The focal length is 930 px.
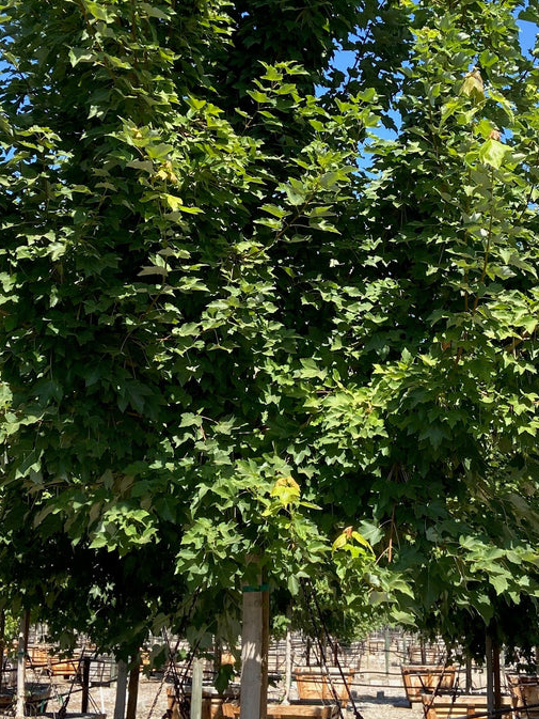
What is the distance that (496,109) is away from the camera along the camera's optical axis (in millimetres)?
5204

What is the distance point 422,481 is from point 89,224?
7.71 ft

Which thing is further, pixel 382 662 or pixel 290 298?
pixel 382 662

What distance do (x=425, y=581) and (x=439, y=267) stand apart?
5.54 feet

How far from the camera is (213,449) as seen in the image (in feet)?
16.1

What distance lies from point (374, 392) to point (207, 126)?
168 centimetres

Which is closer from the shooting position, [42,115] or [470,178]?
[470,178]

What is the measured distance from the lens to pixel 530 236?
4.75 m

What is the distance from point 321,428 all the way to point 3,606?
3.49 meters

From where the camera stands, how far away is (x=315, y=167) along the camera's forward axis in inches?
189

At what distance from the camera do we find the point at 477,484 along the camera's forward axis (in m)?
5.54

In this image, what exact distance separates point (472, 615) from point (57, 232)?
819 centimetres

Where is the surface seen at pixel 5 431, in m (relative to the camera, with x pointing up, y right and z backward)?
(-0.33, -1.24, -4.47)

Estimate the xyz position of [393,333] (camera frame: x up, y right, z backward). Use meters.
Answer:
(0.15, 0.71, -5.31)

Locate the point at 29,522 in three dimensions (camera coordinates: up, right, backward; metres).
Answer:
(-1.11, -1.65, -6.59)

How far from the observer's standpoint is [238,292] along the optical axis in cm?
489

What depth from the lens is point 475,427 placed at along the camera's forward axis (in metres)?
4.78

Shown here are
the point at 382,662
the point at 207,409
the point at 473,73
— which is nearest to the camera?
the point at 473,73

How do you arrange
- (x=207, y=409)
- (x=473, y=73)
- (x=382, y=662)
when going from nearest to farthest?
(x=473, y=73) → (x=207, y=409) → (x=382, y=662)

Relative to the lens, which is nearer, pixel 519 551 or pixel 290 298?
pixel 519 551

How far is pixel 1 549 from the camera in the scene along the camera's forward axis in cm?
741

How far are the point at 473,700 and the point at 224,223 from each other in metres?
20.4

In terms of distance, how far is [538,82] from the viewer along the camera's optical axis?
5.16 metres
